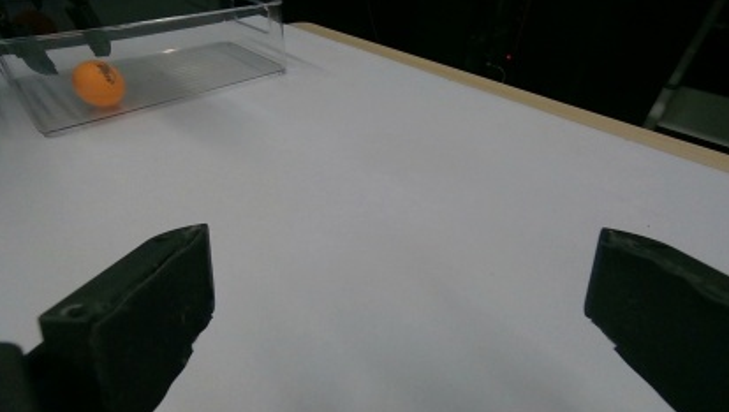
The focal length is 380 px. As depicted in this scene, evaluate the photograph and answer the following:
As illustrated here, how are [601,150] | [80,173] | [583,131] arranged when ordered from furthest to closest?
[583,131] > [601,150] > [80,173]

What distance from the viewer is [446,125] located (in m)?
0.372

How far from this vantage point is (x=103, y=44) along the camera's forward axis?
333 mm

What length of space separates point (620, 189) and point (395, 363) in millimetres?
238

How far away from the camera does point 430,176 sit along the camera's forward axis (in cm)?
30.1

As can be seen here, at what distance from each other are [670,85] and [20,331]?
5.723 feet

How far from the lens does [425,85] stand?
0.455m

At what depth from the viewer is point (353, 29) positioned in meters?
1.424

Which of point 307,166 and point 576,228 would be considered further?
point 307,166

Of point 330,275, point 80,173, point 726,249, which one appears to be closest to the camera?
point 330,275

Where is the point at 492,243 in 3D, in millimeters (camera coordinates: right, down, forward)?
(81, 24, 245)

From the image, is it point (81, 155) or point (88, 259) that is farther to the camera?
point (81, 155)

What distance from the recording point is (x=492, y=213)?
26.9 cm

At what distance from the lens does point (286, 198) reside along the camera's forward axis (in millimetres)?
272

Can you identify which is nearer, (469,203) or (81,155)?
(469,203)

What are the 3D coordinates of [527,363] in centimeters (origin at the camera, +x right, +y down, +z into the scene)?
(7.7, 7.5, 18.1)

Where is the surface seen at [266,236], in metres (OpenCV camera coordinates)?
(-0.062, 0.019, 0.241)

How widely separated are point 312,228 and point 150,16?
38.1 centimetres

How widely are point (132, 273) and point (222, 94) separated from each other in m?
0.380

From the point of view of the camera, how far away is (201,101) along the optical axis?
39.0cm

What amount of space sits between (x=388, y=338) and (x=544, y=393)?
0.241 ft

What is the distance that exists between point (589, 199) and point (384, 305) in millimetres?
187

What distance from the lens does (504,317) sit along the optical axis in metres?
0.201
